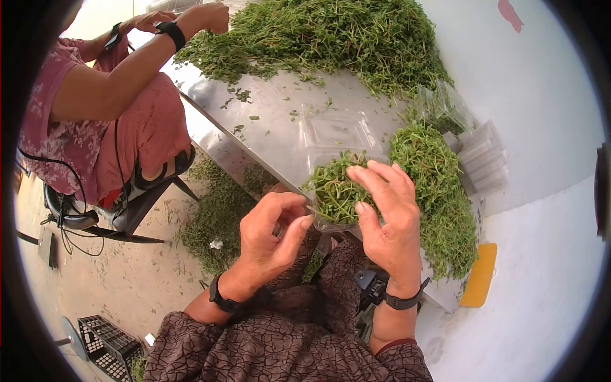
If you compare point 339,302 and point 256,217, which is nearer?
point 256,217

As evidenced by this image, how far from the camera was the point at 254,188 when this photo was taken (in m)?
0.849

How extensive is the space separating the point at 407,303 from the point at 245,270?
0.710 ft

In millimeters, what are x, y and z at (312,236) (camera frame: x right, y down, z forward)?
(1, 109, 463)

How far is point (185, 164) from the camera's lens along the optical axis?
0.552 metres

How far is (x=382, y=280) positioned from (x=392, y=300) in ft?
0.116

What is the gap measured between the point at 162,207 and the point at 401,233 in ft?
3.699

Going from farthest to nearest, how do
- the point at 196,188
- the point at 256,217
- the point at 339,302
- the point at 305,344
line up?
the point at 196,188 > the point at 339,302 > the point at 305,344 > the point at 256,217

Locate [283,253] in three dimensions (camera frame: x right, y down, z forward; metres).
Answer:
(-0.032, 0.068, 0.208)

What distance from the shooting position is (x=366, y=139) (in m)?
0.329

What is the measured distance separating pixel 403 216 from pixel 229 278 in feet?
0.724

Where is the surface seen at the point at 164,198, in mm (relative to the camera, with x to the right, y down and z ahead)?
(-822, 38, 853)

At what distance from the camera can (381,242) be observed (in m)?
0.197

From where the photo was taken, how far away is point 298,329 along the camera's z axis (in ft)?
0.830

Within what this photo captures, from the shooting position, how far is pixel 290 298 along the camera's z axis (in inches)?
14.17

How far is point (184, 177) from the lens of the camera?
3.025 feet

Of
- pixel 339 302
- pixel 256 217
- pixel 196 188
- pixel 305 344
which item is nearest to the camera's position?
pixel 256 217

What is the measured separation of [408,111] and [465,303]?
936mm

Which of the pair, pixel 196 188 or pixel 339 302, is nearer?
pixel 339 302

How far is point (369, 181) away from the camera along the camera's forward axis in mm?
199

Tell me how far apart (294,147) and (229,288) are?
0.229 meters

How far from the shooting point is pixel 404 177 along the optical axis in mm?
220

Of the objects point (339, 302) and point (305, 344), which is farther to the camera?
point (339, 302)
